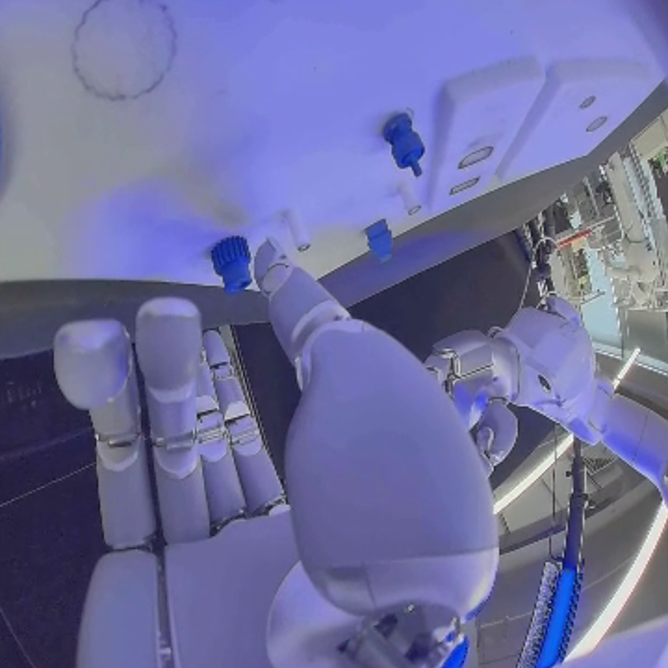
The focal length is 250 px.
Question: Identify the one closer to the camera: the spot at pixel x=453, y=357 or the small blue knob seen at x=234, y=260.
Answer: small blue knob seen at x=234, y=260

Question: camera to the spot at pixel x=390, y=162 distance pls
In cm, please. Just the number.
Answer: 13.2

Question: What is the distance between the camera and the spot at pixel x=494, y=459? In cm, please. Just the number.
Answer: 20.6

